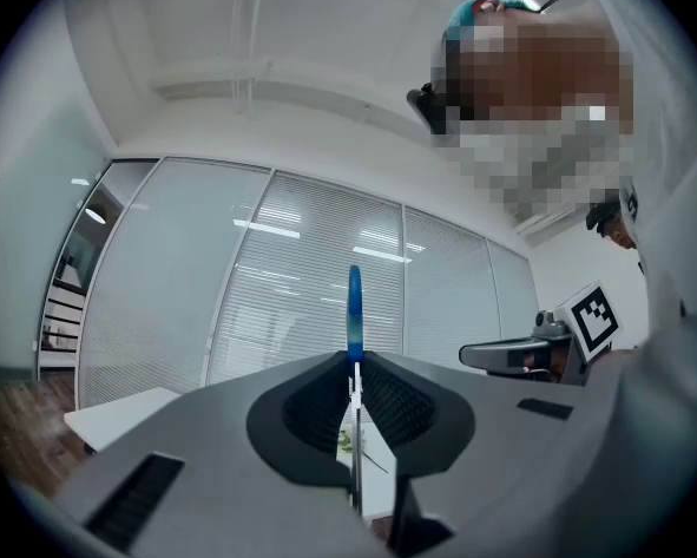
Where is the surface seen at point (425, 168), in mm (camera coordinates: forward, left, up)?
(1696, -862, 1250)

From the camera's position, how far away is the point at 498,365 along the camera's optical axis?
0.14 metres

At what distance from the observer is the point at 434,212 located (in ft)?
4.88

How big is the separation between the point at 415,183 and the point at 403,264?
94.3 centimetres

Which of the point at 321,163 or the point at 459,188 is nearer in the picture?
the point at 321,163

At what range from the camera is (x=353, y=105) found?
1.52m

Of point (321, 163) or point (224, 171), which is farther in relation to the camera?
point (321, 163)

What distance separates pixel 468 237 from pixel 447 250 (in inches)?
16.67

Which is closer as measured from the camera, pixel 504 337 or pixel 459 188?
pixel 504 337

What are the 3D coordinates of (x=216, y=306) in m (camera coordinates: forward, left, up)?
(0.826, 0.700, -0.150)

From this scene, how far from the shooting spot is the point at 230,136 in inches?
44.00

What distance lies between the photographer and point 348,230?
3.955 feet

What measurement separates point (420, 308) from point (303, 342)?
0.79 m

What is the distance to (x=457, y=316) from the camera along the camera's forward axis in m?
1.25

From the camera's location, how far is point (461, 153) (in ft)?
6.04

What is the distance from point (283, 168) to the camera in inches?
45.60

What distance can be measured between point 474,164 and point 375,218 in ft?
6.70
